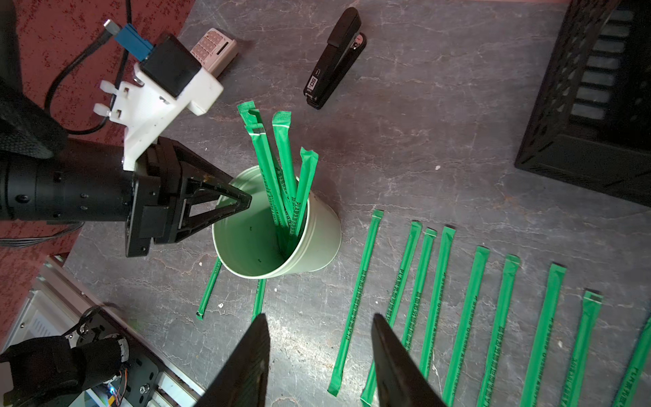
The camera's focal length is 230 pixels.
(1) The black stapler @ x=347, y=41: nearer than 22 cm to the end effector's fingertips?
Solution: nope
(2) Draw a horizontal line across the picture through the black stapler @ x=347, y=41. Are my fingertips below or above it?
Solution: below
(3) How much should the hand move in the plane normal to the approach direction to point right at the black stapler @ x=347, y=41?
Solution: right by 3.8 cm and up by 13.7 cm
